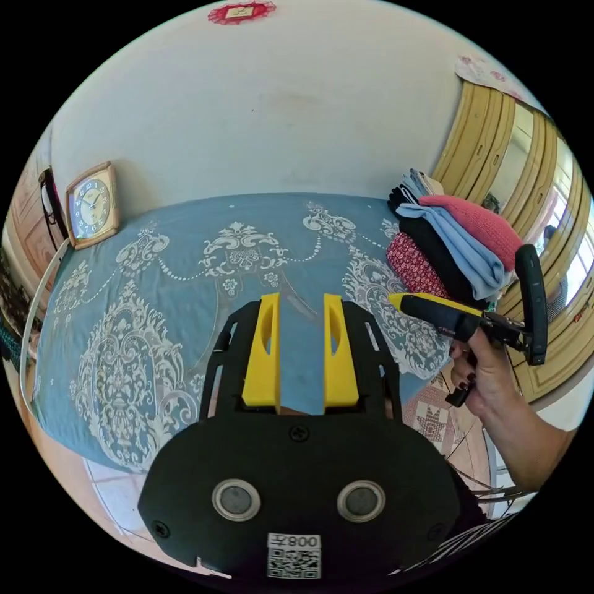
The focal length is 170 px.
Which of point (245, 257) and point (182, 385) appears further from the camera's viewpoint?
point (245, 257)

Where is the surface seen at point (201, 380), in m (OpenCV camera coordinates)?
(-0.190, 0.150, 0.281)

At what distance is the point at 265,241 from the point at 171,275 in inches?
12.77

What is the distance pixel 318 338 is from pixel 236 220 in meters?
0.553

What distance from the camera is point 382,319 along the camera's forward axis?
0.452 metres

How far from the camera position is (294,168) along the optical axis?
756mm

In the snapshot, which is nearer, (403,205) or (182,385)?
(182,385)

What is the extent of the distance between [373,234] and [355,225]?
0.094m

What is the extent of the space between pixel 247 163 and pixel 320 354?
891 millimetres

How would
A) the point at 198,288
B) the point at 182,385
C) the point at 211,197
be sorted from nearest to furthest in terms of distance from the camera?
the point at 182,385, the point at 198,288, the point at 211,197

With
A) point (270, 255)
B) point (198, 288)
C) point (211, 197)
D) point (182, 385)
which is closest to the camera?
point (182, 385)

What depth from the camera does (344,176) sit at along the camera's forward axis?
867mm

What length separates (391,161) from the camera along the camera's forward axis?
0.835 meters

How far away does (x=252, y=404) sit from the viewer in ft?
0.200

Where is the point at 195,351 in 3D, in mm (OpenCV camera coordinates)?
(-218, 102, 314)

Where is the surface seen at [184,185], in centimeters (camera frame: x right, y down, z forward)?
(-56.0, -56.4, 61.2)

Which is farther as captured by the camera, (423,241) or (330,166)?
(330,166)

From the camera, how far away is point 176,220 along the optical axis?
0.573 meters

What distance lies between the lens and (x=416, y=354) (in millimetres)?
397

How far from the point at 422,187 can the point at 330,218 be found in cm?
60.9

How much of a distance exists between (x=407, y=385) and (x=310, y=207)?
2.686 feet

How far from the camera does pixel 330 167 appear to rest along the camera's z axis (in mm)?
806

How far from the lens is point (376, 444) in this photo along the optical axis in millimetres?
42
